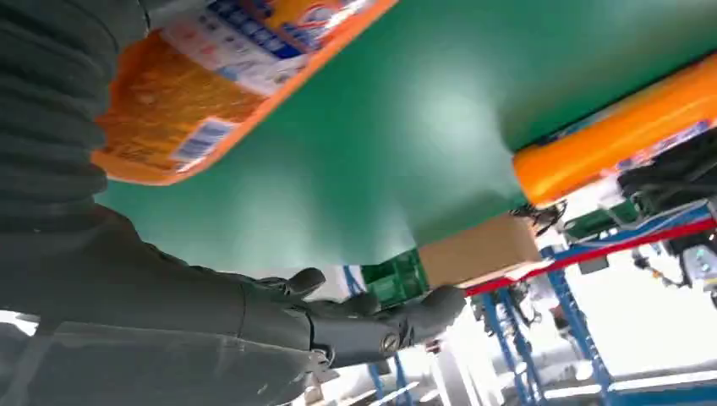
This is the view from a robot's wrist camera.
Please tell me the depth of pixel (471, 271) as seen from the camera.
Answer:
788 mm
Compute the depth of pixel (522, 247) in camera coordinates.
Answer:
757 mm
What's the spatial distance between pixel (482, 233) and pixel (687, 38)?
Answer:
536 mm
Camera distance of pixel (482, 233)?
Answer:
794 mm
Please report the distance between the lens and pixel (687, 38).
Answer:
295 mm
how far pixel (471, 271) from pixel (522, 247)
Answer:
116 mm
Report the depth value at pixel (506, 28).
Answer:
231 mm
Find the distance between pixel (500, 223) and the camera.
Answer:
779 mm
